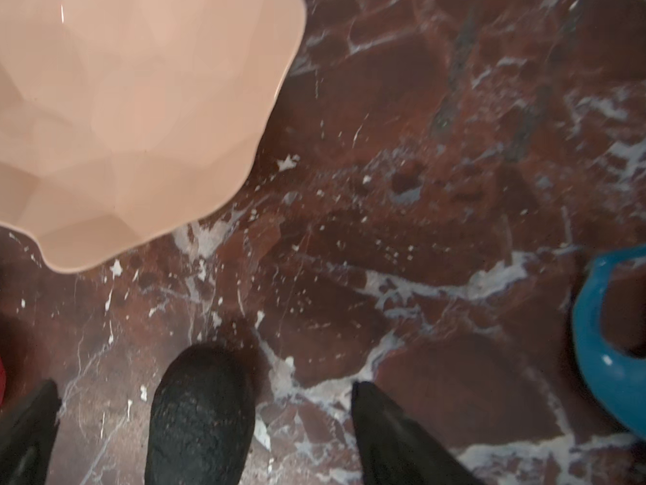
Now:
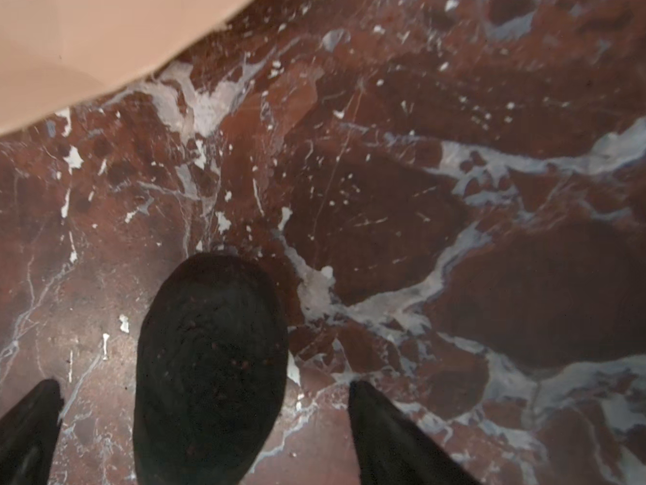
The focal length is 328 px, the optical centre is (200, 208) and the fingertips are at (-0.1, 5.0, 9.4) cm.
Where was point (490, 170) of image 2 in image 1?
[400, 292]
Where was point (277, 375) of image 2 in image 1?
[241, 434]
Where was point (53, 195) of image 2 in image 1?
[100, 293]
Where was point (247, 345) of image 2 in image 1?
[220, 410]
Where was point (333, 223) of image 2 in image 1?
[293, 324]
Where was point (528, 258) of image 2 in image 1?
[432, 359]
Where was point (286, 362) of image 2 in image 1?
[252, 427]
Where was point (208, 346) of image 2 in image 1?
[194, 411]
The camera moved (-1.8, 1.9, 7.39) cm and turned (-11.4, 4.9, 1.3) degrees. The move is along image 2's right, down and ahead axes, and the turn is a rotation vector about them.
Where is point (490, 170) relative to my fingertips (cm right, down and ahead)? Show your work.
Same point in image 1: (400, 292)
Lens distortion: small
Corrected for the turn = (400, 292) rotated by (11.4, -4.9, -1.3) degrees = (359, 219)
Disparity in x = 359 - 490 = -131 px
Pixels from centre = 359 - 200 = 159 px
Depth = (focal length × move right - pixels from centre × move ahead) / disparity = (328 × (-1.8) - 159 × 7.39) / (-131) = (-590.4 - 1175.01) / (-131) = -1765.41 / (-131) = 13.5 cm
Right of the camera = (x - centre x) × depth / focal length = (490 - 200) × 13.5 / 328 = 11.9 cm
Down from the camera = (y - centre y) × depth / focal length = (170 - 208) × 13.5 / 328 = -1.6 cm
Offset = (right, down, depth) - fingertips = (11.9, -1.6, 13.5) - (-0.1, 5.0, 9.4) = (12.0, -6.6, 4.1) cm
Would closing now pinch that exact spot? no
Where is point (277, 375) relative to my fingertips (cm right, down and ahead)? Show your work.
Same point in image 1: (241, 434)
Lens distortion: small
Corrected for the turn = (241, 434) rotated by (11.4, -4.9, -1.3) degrees = (214, 347)
Disparity in x = 214 - 277 = -63 px
Pixels from centre = 214 - 200 = 14 px
Depth = (focal length × move right - pixels from centre × move ahead) / disparity = (328 × (-1.8) - 14 × 7.39) / (-63) = (-590.4 - 103.46) / (-63) = -693.86 / (-63) = 11.0 cm
Right of the camera ≈ 2.6 cm
Down from the camera ≈ 5.3 cm
Offset = (right, down, depth) - fingertips = (2.6, 5.3, 11.0) - (-0.1, 5.0, 9.4) = (2.7, 0.3, 1.6) cm
Would closing now pinch that exact spot? maybe
